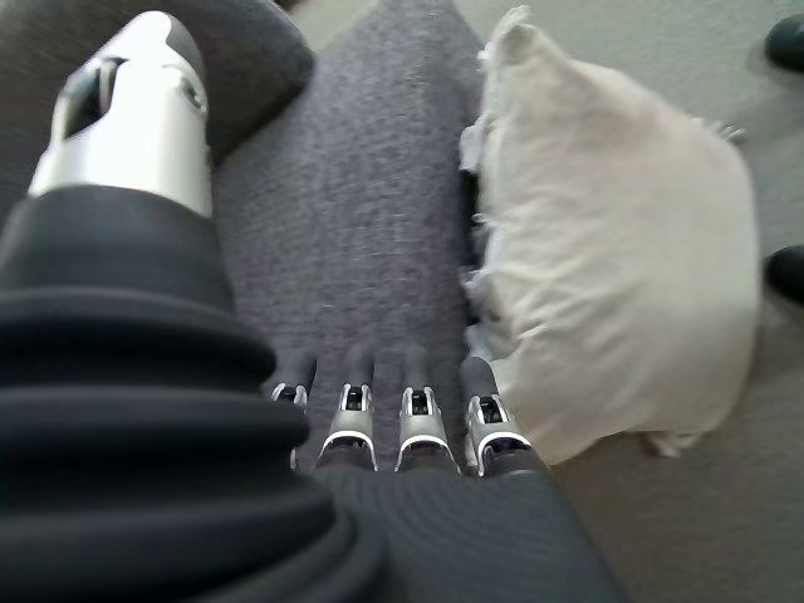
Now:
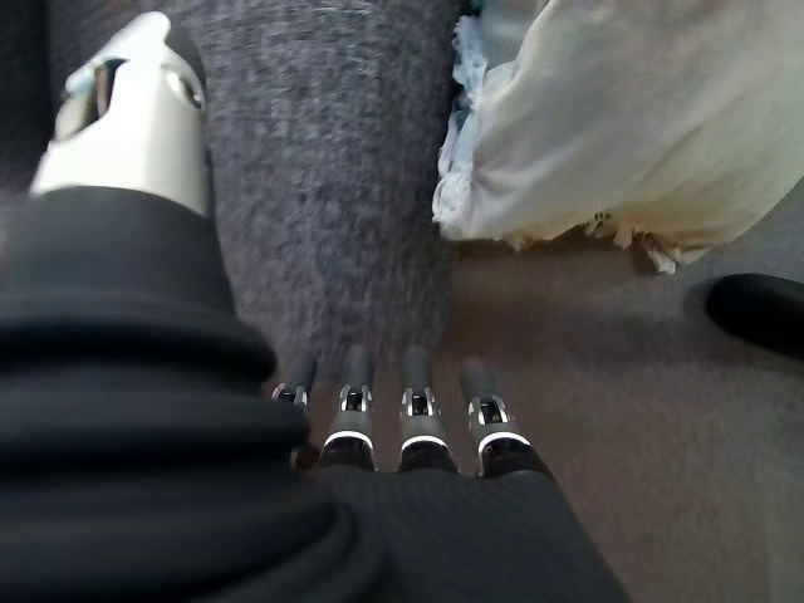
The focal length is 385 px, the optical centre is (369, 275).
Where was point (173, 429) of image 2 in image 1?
on the gripper
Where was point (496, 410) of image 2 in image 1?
on the gripper
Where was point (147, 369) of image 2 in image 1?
on the gripper
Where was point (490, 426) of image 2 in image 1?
on the gripper
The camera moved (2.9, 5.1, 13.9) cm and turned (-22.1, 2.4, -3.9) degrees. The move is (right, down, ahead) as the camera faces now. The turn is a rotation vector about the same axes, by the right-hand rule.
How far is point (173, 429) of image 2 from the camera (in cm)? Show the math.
Same point in image 1: it moves with the camera, so can't triangulate
Estimated depth ≈ 4.7 cm
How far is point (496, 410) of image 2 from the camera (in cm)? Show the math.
Same point in image 1: it moves with the camera, so can't triangulate
Estimated depth ≈ 12.0 cm
